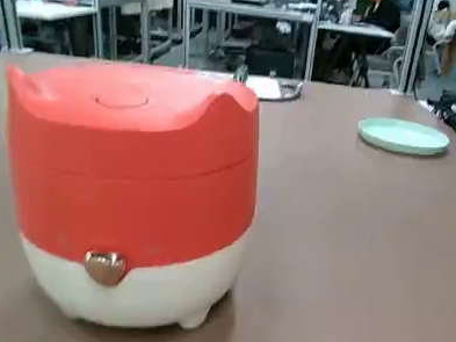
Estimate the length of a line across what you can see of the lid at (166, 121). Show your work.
Physical span ~ 15.3 cm
Edge pixels: (10, 117), (256, 124)
Apparent span = sqrt((256 - 10)**2 + (124 - 117)**2) = 246 px
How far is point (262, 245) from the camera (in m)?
0.50
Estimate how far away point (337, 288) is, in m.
0.45
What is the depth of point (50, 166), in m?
0.26
